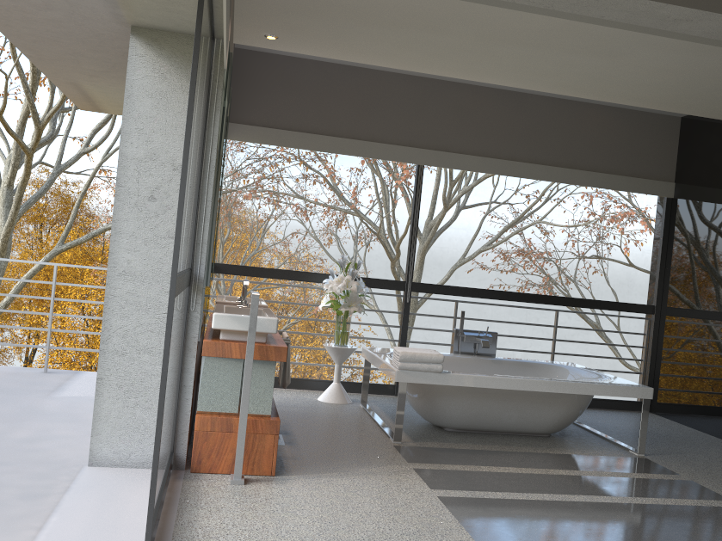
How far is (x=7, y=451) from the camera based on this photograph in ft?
13.7

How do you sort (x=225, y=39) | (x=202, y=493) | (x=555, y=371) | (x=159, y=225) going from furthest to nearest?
(x=555, y=371), (x=159, y=225), (x=202, y=493), (x=225, y=39)

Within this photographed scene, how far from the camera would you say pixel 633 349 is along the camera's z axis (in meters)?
9.49

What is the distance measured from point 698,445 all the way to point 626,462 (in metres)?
1.25

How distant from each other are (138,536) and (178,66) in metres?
2.35

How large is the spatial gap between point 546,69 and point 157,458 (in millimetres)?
4146

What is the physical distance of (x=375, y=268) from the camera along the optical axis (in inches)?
341

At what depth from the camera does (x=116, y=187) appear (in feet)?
13.2

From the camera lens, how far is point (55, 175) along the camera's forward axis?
17.7 metres

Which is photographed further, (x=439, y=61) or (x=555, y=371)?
(x=555, y=371)

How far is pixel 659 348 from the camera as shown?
7560mm

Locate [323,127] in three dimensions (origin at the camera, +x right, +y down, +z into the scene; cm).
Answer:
(-34, -130, 697)

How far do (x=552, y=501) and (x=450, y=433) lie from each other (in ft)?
5.20

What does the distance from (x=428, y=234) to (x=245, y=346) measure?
1627cm

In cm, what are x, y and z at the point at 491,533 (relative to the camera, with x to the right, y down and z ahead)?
(61, 123, 354)

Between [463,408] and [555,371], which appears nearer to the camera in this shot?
[463,408]

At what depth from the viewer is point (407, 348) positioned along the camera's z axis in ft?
17.8

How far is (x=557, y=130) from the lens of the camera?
7.35 m

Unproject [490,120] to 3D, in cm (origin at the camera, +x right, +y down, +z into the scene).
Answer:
(124, -143, 723)

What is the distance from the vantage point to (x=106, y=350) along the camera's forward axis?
4.04 metres

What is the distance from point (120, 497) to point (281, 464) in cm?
107

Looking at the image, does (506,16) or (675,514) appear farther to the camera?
(506,16)

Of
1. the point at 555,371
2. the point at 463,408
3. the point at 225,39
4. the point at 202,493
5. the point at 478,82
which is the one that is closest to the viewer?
the point at 225,39
